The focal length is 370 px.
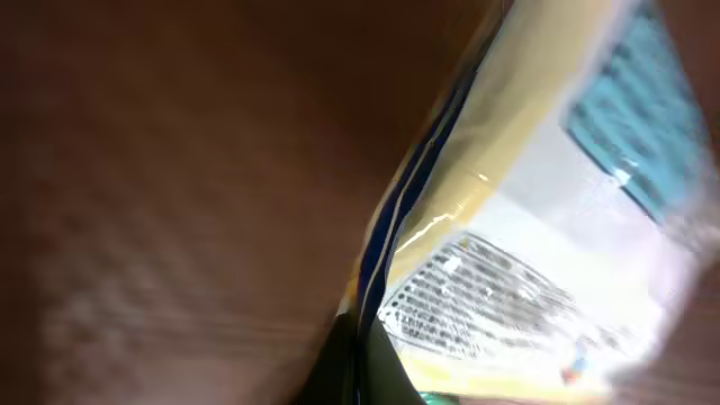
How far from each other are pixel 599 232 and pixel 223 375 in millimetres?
251

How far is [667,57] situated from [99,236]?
12.97 inches

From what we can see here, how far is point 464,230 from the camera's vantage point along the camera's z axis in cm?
20.4

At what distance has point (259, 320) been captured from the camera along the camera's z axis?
0.232 meters

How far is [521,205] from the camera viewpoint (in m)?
0.200

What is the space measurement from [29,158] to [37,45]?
0.208ft

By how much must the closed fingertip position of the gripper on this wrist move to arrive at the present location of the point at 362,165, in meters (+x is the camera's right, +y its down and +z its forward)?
(0.002, -0.054, 0.107)

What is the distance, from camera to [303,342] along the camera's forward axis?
23.5cm

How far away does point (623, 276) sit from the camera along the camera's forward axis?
0.211m

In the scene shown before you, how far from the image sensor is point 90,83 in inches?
7.78

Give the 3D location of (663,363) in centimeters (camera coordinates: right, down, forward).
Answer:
(18.9, 10.1, 22.6)

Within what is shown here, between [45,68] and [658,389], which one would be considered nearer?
[45,68]

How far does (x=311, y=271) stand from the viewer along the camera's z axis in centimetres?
22.1

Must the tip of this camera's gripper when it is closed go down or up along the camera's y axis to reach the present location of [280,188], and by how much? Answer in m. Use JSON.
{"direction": "up", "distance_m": 0.042}

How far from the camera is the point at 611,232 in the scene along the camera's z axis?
204 millimetres

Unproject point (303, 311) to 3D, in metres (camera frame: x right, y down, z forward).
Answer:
(-0.036, 0.068, 0.229)

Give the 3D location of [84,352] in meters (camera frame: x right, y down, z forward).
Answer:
(-0.187, 0.101, 0.245)

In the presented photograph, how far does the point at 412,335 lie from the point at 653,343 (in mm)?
149

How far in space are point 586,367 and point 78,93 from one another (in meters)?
0.340

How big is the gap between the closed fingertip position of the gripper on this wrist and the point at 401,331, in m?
0.132

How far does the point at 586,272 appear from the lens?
21.0cm

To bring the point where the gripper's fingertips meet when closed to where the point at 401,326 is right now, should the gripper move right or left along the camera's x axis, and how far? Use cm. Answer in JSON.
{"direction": "right", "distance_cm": 2.5}

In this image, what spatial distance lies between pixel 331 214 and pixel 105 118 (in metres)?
0.137

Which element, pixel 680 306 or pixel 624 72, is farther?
pixel 680 306
